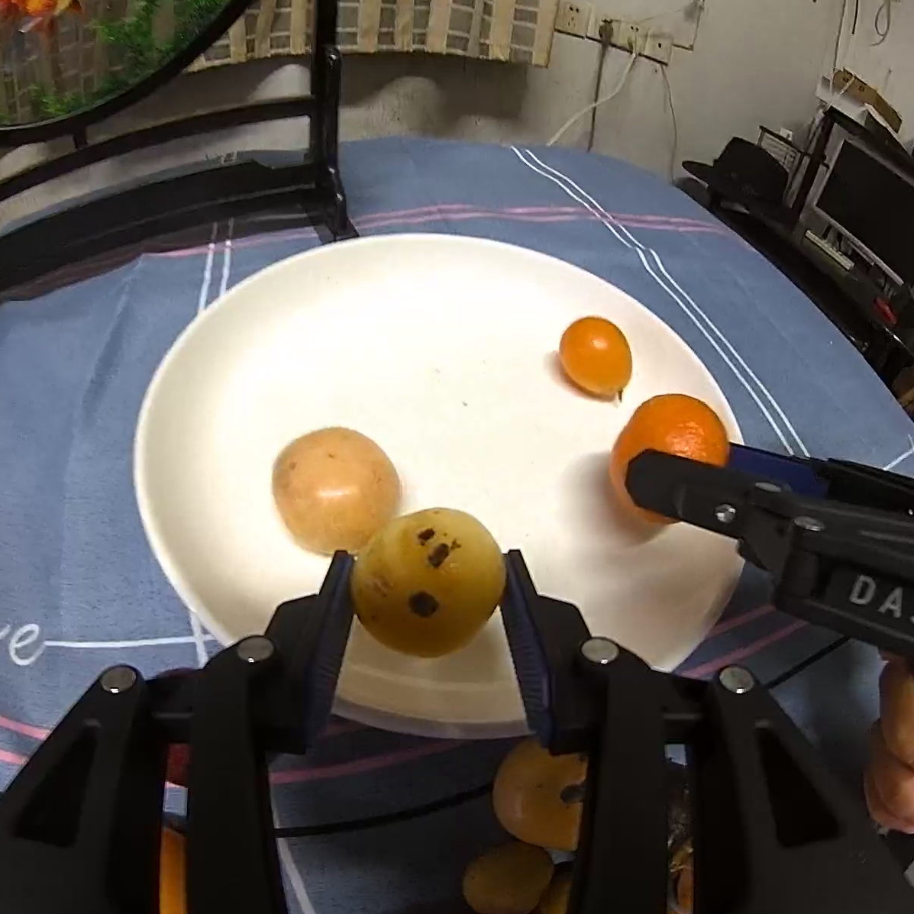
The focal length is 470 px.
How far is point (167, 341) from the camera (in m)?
0.229
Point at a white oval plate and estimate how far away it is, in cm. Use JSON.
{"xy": [418, 341], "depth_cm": 23.6}
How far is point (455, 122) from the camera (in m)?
0.831
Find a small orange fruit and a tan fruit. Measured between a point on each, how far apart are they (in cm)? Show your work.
Small orange fruit: pixel (597, 358), depth: about 20.4 cm
Tan fruit: pixel (427, 586), depth: about 9.9 cm
Offset across the image: about 10.5 cm
Depth offset = 20.4 - 9.9 = 10.5 cm
Total distance = sqrt(offset across the image^2 + depth offset^2) = sqrt(10.5^2 + 10.5^2) = 14.8 cm
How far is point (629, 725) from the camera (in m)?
0.057
